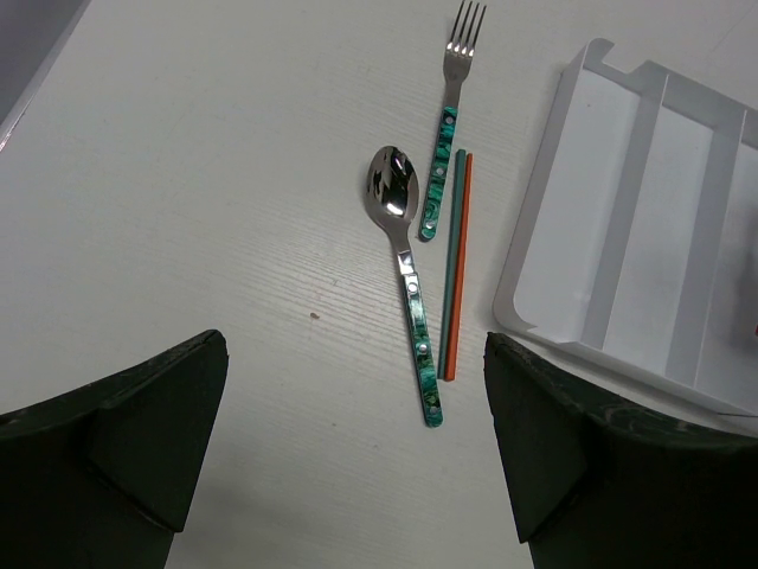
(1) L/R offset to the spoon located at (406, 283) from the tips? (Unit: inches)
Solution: That's 1.3 in to the right.
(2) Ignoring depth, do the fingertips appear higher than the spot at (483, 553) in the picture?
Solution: Yes.
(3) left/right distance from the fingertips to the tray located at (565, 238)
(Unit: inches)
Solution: Maybe 6.7 in to the right.
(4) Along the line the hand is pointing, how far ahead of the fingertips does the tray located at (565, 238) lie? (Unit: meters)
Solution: 0.201 m along the approach axis.
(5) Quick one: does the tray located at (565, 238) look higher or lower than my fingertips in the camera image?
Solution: The tray located at (565, 238) is higher in the camera image.
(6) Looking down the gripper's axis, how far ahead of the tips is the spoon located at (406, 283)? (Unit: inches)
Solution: The spoon located at (406, 283): 5.8 in.
